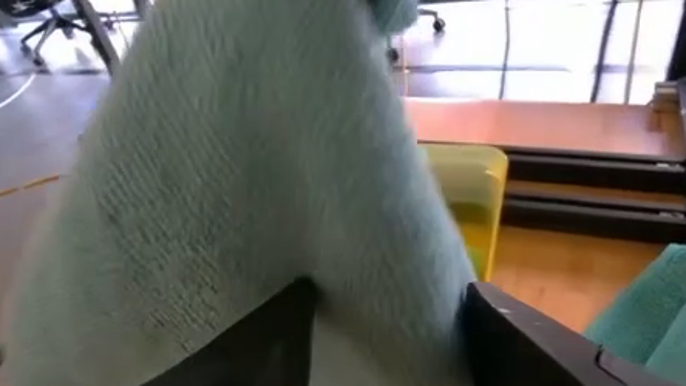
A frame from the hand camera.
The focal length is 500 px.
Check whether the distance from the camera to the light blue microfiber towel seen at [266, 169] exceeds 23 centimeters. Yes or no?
no
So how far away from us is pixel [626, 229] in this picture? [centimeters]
Estimated at 32.8 centimeters.
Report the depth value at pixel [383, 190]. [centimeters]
9.3 centimeters or so.
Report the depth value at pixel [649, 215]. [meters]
Estimated at 0.322 meters.
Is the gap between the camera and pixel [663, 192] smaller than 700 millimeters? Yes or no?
yes
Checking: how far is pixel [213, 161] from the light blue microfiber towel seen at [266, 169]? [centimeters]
1.2 centimeters
